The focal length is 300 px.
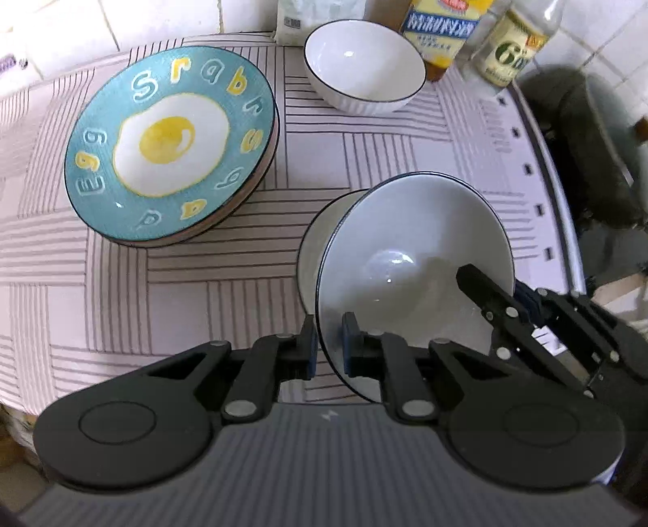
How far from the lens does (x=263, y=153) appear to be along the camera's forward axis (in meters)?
0.221

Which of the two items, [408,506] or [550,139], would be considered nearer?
[408,506]

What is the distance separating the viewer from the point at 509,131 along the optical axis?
13.08 inches

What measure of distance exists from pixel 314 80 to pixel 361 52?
3.16 inches

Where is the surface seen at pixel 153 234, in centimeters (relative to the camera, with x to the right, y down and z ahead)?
(-12.9, -1.8, 20.2)

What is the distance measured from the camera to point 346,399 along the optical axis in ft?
0.767

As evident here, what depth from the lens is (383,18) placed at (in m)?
0.268

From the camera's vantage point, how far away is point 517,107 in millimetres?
349

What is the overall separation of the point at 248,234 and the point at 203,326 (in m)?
0.084

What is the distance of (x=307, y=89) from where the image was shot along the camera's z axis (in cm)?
28.0

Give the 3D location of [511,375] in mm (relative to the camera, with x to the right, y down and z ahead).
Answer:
(51, 32, 68)

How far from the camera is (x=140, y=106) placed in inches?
9.14

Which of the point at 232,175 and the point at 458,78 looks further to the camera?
the point at 458,78

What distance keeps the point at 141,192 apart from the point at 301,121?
16.1 centimetres

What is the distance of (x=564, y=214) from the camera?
0.324 m

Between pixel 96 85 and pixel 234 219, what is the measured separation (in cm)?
25.9

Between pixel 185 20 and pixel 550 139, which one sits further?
pixel 550 139

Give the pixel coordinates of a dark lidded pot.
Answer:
[595, 154]
